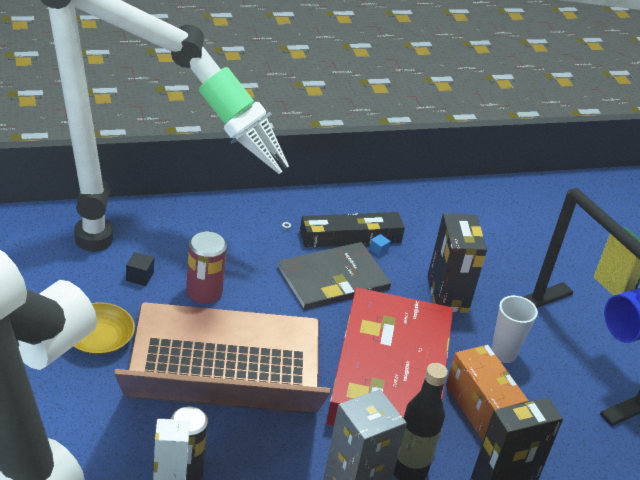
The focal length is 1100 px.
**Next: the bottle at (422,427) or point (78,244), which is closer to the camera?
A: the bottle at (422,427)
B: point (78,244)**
A: the bottle at (422,427)

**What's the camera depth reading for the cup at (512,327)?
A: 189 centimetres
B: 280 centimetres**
A: 189 centimetres

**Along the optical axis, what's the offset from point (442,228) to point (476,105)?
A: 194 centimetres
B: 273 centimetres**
A: 194 centimetres

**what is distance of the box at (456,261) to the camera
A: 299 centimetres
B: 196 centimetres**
B: 196 centimetres

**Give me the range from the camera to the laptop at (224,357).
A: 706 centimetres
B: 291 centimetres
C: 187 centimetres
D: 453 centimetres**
C: 187 centimetres

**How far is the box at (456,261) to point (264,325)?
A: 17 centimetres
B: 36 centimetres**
B: 36 centimetres

